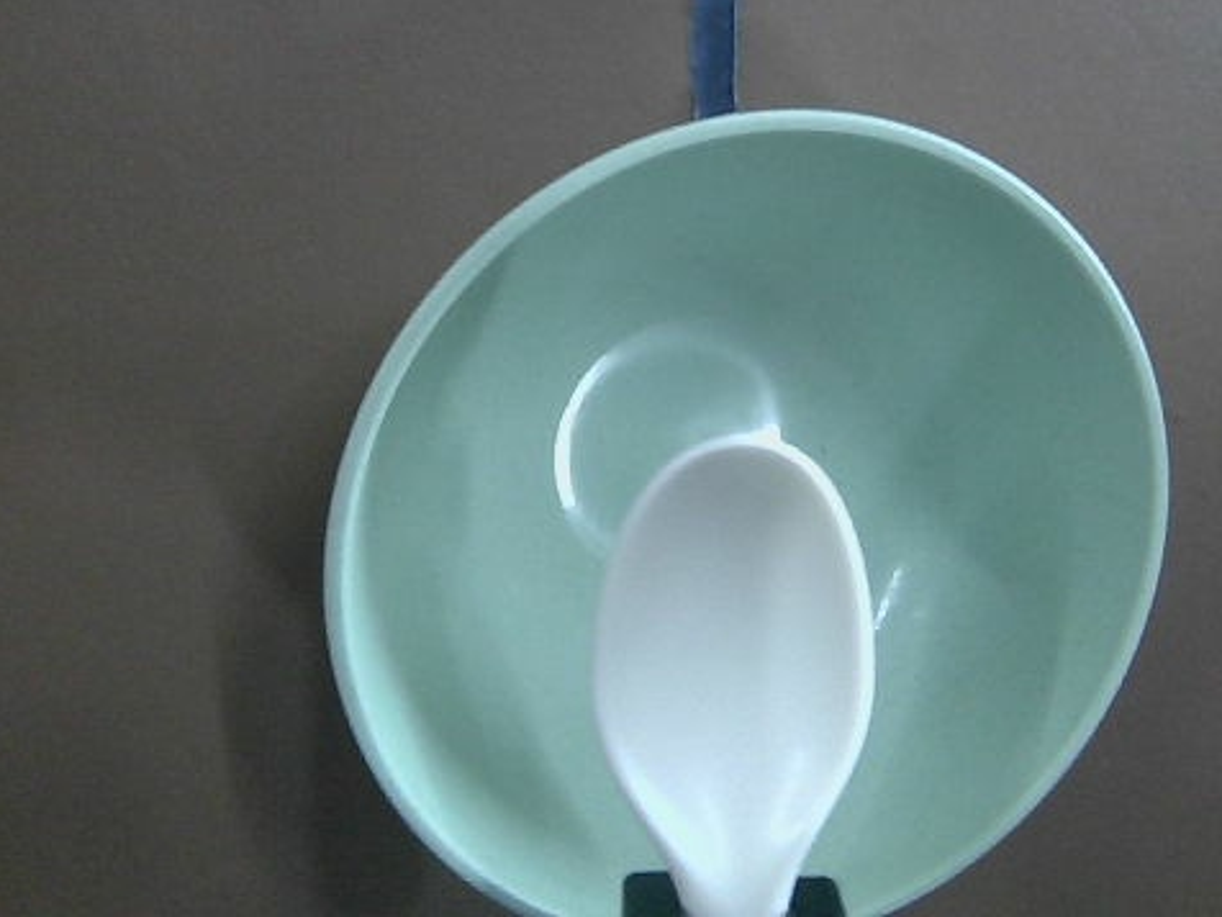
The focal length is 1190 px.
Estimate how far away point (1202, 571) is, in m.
0.27
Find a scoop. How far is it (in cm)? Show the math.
Position in the image: (735, 635)
Edge pixels: (594, 675), (871, 675)
Size in pixels = 871 − 594 = 277 px
Physical size ≈ 3.6 cm
Depth = focal length × physical size / size in pixels = 1190 × 3.6 / 277 = 15.5 cm
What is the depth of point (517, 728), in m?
0.21
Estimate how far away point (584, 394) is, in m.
0.22
